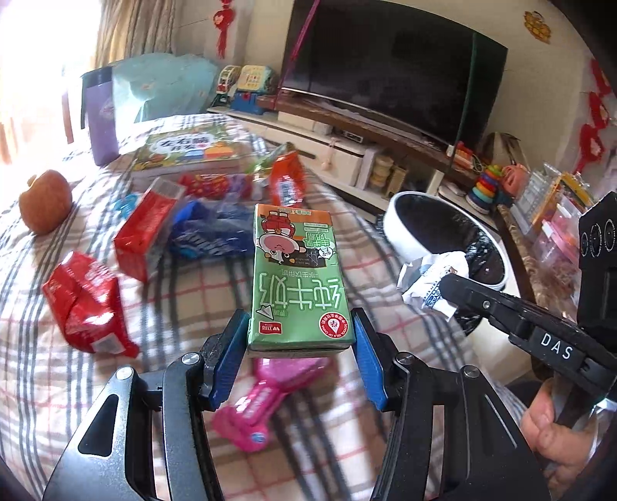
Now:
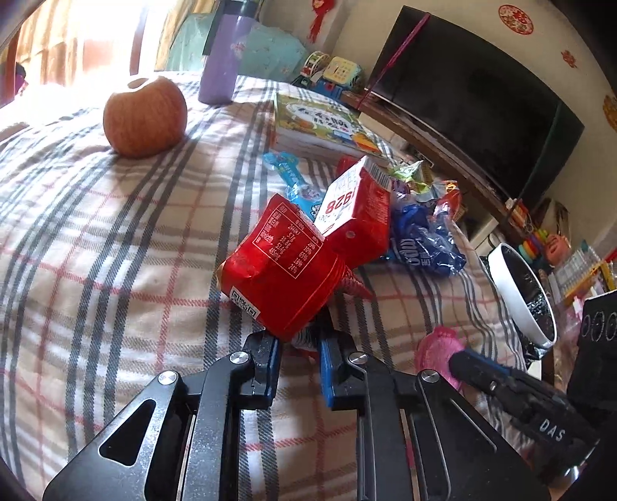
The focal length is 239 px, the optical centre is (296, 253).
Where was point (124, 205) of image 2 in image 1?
[36, 271]
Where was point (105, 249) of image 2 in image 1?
[28, 301]
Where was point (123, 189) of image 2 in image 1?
[37, 259]
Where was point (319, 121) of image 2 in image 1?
[177, 148]
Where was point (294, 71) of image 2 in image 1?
[211, 91]
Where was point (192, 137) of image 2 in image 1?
[77, 205]
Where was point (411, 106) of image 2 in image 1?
[327, 89]
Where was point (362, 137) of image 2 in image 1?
[219, 146]
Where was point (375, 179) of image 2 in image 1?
[164, 194]
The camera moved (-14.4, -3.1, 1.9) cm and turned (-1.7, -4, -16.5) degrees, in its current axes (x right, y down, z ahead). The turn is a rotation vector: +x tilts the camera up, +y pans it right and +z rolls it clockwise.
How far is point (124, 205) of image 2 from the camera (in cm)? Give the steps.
Match in image 1: (36, 271)
Lens distortion: too large to triangulate
Depth by eye ≈ 14.0 cm
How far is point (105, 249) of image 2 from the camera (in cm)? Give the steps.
Match in image 1: (28, 301)
Lens distortion: too large to triangulate
Depth by eye ≈ 11.5 cm
